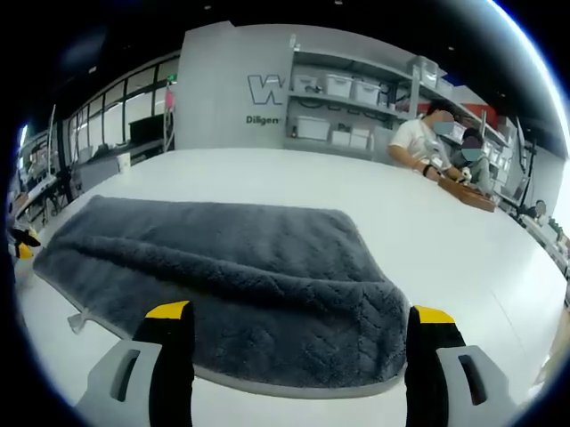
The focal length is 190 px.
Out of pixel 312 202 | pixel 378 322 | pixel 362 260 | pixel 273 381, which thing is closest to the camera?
pixel 273 381

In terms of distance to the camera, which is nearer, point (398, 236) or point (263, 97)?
point (398, 236)

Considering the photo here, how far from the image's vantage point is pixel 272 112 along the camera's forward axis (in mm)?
2315

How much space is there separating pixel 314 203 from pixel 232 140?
8.378ft

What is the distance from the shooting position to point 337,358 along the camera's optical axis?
0.126m

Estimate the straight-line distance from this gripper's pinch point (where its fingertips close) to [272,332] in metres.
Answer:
0.055

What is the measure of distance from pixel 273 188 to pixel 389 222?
11.29 inches

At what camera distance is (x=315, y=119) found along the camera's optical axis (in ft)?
6.657

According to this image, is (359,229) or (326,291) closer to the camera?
(326,291)

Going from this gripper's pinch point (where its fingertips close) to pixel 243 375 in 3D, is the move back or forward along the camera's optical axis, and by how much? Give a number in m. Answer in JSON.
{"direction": "back", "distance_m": 0.021}

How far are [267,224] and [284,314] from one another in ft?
0.537

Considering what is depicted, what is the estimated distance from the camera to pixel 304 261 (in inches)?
9.10

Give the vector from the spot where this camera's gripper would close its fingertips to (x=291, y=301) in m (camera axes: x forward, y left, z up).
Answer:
(0.037, 0.014, -0.019)

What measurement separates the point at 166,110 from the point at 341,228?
2.886 m

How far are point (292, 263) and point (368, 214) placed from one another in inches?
9.18

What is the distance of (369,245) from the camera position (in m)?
0.284

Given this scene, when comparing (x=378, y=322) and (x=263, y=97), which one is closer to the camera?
(x=378, y=322)

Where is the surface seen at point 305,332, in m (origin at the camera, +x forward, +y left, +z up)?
(0.148, -0.010, -0.099)

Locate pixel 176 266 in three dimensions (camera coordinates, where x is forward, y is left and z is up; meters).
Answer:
(0.173, 0.129, -0.049)

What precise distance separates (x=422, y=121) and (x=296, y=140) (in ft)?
4.579

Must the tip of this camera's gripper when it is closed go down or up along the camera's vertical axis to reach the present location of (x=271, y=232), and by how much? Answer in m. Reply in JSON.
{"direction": "up", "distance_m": 0.039}

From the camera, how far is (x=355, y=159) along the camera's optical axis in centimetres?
103.2

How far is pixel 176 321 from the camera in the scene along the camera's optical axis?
7.2 centimetres

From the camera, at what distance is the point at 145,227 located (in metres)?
0.251

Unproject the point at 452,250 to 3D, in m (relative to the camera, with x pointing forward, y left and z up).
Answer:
(0.286, -0.327, -0.060)

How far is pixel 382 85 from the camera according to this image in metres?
2.036

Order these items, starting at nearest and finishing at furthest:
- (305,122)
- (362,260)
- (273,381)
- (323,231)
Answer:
(273,381), (362,260), (323,231), (305,122)
